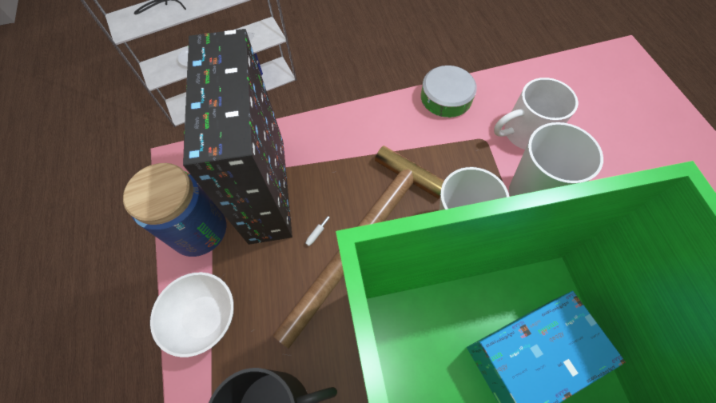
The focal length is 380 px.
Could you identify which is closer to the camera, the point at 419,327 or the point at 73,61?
the point at 419,327

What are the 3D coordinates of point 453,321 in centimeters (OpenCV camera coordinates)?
(11.8, 14.9, 46.6)

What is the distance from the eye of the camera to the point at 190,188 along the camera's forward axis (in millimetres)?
423

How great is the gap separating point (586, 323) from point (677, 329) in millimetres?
78

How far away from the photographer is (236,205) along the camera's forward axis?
411 millimetres

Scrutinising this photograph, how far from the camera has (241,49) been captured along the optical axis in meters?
0.391

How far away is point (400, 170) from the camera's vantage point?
21.33 inches

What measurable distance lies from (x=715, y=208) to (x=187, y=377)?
0.544 metres

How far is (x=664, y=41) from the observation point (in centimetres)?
177.4

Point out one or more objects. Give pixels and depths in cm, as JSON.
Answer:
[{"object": "plug", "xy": [316, 233], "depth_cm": 51.3}, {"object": "box", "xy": [235, 137], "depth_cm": 34.2}, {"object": "bowl", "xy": [192, 314], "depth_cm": 47.4}, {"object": "mug", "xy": [266, 389], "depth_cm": 43.6}]

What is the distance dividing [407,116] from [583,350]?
15.65 inches

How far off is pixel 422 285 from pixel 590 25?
77.35 inches

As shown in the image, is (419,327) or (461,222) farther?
(419,327)

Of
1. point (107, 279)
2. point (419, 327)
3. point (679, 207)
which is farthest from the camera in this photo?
point (107, 279)

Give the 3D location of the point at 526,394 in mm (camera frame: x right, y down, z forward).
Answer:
(168, 193, 376)

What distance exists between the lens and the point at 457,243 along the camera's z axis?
13.47 inches

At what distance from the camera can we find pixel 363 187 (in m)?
0.554

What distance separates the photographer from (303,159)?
57.7cm
